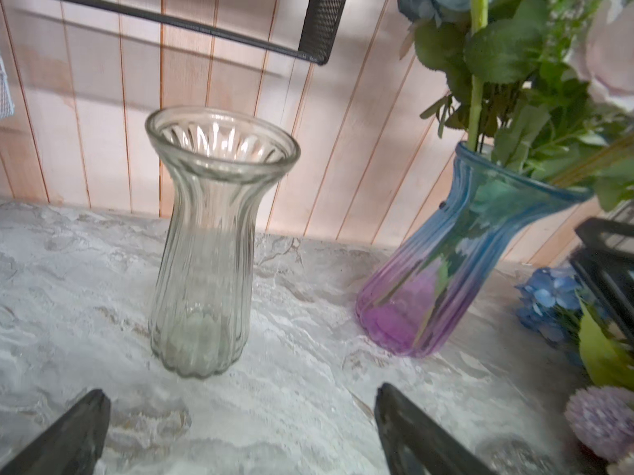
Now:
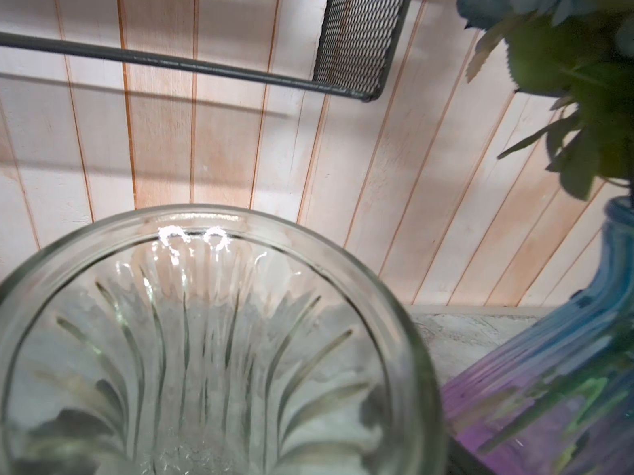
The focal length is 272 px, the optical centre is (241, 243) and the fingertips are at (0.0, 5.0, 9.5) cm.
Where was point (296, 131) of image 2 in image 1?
[287, 89]
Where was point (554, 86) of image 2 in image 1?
[442, 65]
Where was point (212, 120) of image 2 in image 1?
[224, 74]
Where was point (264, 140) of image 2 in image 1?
[262, 94]
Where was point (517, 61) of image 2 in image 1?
[420, 47]
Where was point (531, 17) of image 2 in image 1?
[427, 20]
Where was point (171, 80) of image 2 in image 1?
[195, 40]
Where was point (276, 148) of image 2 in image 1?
[271, 101]
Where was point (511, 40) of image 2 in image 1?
[417, 33]
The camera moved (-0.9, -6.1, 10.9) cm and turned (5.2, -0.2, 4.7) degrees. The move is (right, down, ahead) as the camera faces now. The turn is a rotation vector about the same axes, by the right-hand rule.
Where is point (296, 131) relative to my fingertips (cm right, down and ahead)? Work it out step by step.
In image 1: (287, 89)
Lens distortion: small
Without the rotation = (287, 89) rotated by (-5.2, 0.2, -4.7) degrees = (275, 117)
Parallax in x = 275 - 296 = -21 px
Pixels from centre = 275 - 241 = 34 px
Depth = (focal length * move right - pixels from centre * move ahead) / parallax = (272 * (-0.9) - 34 * 10.9) / (-21) = (-244.8 - 370.6) / (-21) = -615.4 / (-21) = 29.3 cm
Right of the camera ~ 5.9 cm
Down from the camera ~ -11.3 cm
Offset = (right, down, depth) - fingertips = (5.9, -11.3, 29.3) - (0.0, 5.0, 9.5) = (5.9, -16.3, 19.8) cm
Between the fingers? no
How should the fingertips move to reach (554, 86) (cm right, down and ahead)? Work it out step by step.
In image 1: (442, 65)
Lens distortion: small
Without the rotation = (442, 65) rotated by (-5.2, 0.2, -4.7) degrees = (419, 83)
Parallax in x = 419 - 554 = -135 px
Pixels from centre = 419 - 241 = 178 px
Depth = (focal length * move right - pixels from centre * move ahead) / parallax = (272 * (-0.9) - 178 * 10.9) / (-135) = (-244.8 - 1940.2) / (-135) = -2185 / (-135) = 16.2 cm
Right of the camera ~ 18.7 cm
Down from the camera ~ -8.9 cm
Offset = (right, down, depth) - fingertips = (18.7, -8.9, 16.2) - (0.0, 5.0, 9.5) = (18.7, -13.9, 6.7) cm
Between the fingers? no
